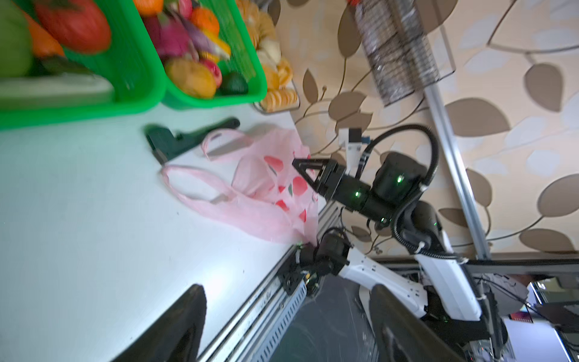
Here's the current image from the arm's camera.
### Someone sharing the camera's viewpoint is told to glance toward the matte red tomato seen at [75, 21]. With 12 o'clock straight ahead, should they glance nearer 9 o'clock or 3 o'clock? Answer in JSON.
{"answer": "9 o'clock"}

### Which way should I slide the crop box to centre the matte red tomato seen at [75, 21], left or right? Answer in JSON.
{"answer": "left"}

